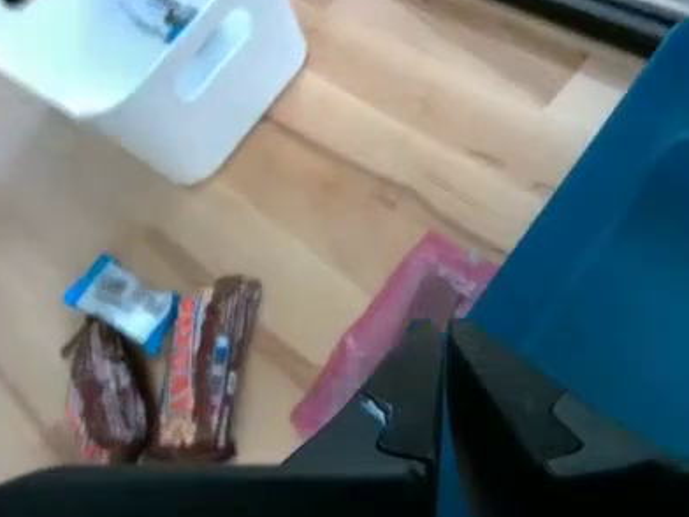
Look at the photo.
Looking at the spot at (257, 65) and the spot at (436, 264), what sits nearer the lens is the spot at (436, 264).
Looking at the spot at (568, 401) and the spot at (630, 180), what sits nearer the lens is the spot at (568, 401).
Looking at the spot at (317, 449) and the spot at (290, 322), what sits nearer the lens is the spot at (317, 449).
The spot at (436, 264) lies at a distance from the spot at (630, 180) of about 9.7 centimetres.
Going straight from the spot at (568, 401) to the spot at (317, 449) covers 3.2 centimetres.
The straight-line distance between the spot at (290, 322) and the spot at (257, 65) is 14.9 centimetres.
